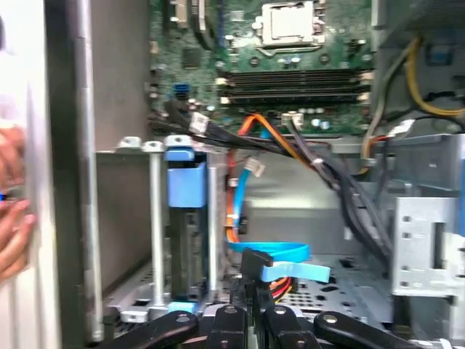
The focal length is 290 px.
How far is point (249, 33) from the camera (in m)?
0.316
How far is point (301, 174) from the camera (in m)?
0.338
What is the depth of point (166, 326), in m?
0.100
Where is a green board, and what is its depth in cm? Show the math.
Location: (176, 50)
Endpoints: (152, 67), (372, 67)
Apparent span = 372 - 152 = 220 px
Actual span: about 24.2 cm
Depth = focal length * actual span / apparent span = 290 * 24.2 / 220 = 31.9 cm
